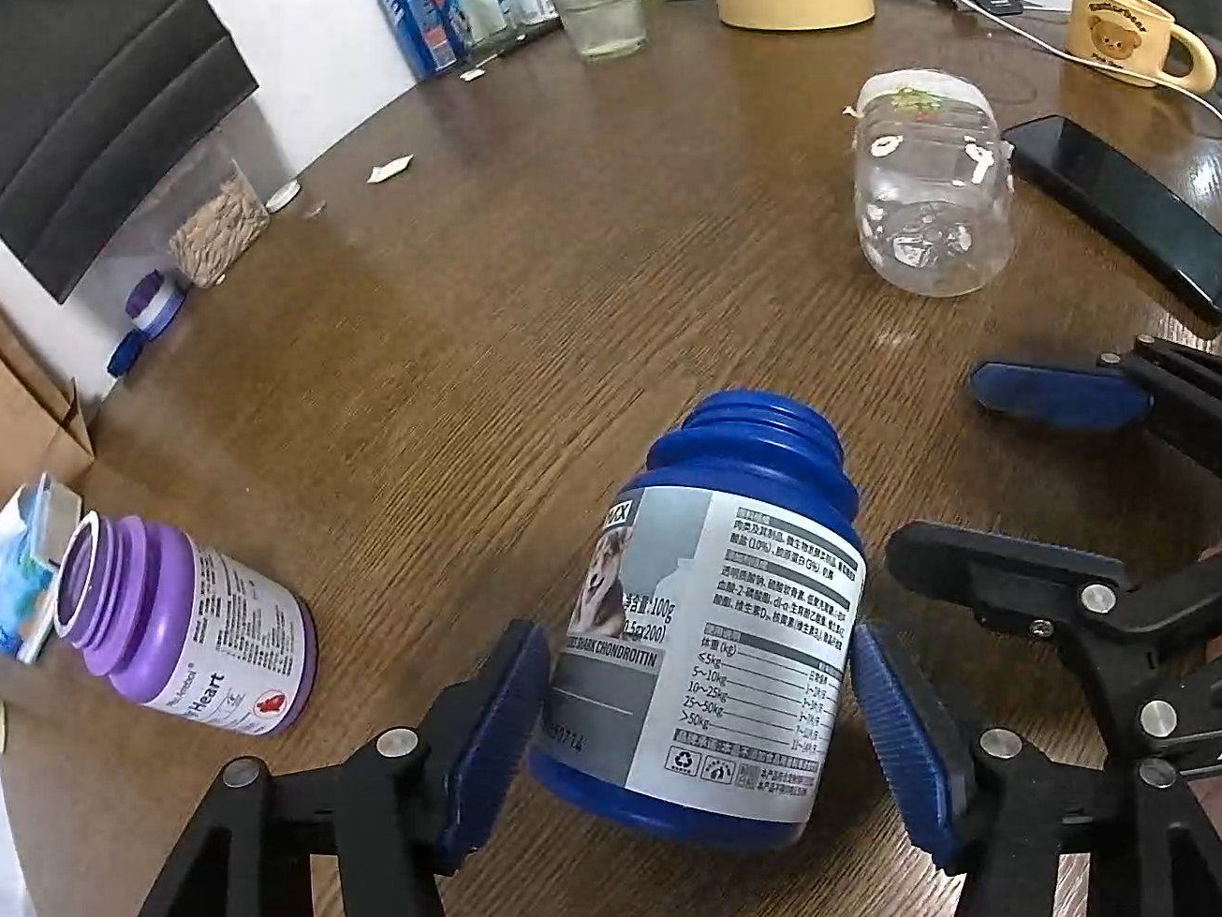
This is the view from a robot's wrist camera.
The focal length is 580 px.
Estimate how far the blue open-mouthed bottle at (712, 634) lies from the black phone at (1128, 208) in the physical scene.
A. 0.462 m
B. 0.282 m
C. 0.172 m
B
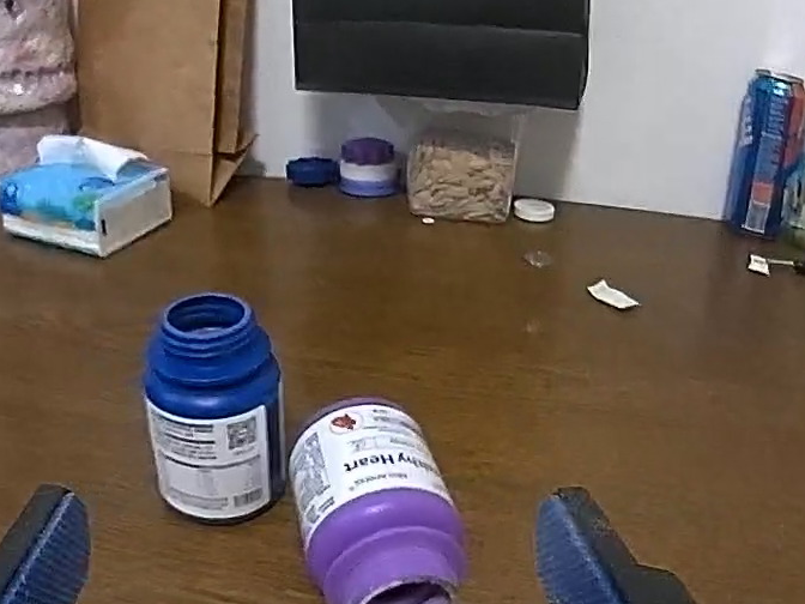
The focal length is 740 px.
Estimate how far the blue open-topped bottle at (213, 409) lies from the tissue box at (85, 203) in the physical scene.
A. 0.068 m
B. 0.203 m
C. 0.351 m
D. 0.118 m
C
